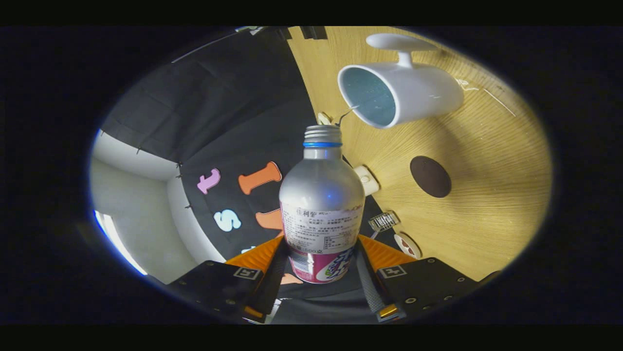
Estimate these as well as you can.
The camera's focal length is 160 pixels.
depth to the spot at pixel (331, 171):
3.9 inches
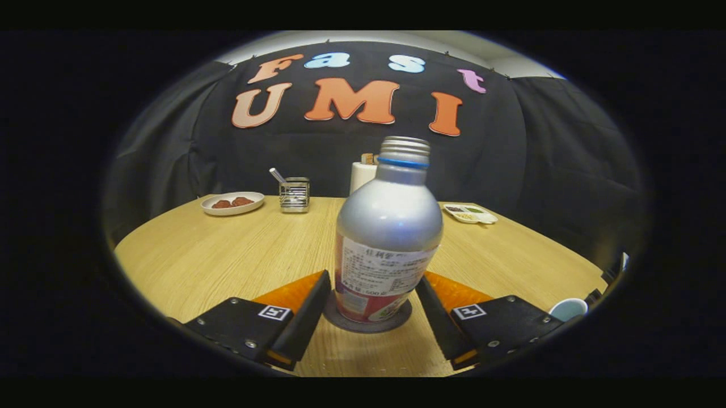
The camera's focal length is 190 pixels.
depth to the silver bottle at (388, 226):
3.5 inches
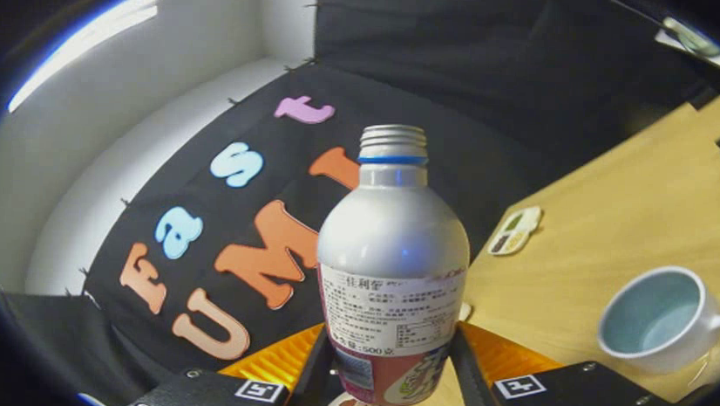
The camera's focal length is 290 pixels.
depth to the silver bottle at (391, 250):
3.6 inches
